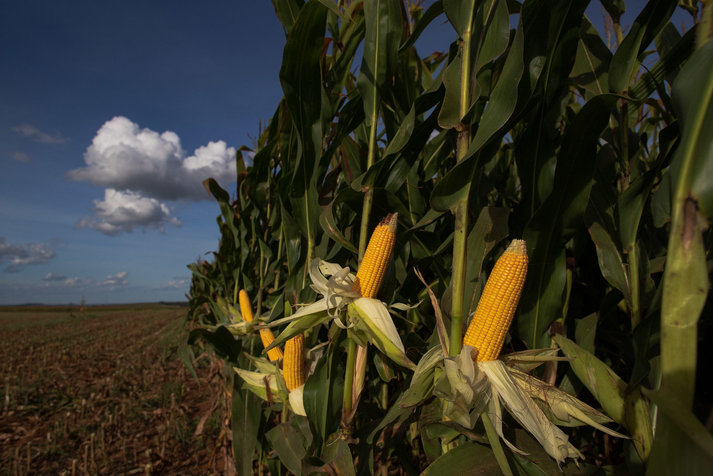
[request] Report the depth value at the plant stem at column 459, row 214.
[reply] About 54.1 cm
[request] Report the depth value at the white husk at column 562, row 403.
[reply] About 51.3 cm
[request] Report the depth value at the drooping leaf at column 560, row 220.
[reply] About 62.8 cm
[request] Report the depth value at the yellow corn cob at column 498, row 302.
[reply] About 50.1 cm
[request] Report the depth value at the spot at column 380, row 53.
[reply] About 70.8 cm
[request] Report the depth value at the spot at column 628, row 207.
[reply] About 60.3 cm
